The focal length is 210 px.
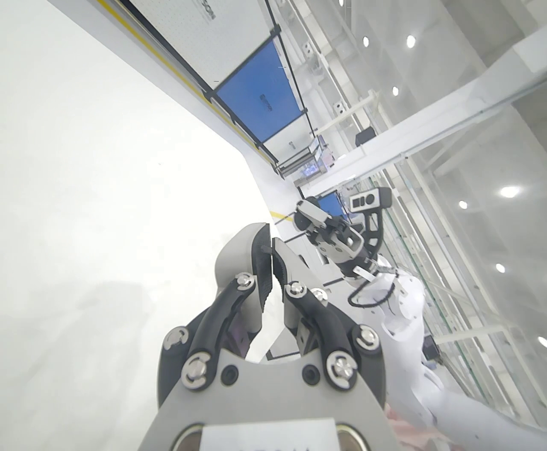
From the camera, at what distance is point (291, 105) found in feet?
8.546

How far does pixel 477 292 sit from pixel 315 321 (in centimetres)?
581.0

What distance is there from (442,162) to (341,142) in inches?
84.20

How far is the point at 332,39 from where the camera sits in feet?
14.711

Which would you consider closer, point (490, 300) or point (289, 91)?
point (289, 91)

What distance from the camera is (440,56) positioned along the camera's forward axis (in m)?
2.700

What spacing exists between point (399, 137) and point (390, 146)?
0.185m

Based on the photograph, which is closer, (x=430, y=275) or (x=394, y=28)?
(x=394, y=28)

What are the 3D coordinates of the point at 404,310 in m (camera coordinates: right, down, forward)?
(0.213, 0.116, 0.306)

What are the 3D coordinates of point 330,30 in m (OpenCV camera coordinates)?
(1.408, -4.896, 4.432)

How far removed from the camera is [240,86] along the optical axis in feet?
6.897

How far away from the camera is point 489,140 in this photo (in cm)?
274.5

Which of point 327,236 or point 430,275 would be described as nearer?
point 327,236

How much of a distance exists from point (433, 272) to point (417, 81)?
4.087 metres

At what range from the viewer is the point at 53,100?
206mm

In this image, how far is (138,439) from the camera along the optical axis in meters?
0.155

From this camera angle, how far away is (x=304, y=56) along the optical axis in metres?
4.642

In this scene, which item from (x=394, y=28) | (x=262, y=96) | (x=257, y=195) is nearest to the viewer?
(x=257, y=195)

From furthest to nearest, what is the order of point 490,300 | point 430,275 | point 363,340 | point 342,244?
point 430,275, point 490,300, point 342,244, point 363,340

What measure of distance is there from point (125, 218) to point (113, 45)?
181.8 centimetres

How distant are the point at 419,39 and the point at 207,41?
11.250 feet

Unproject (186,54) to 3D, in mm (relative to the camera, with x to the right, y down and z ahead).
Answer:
(-738, -1607, 1660)

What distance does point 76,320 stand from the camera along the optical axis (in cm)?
15.6
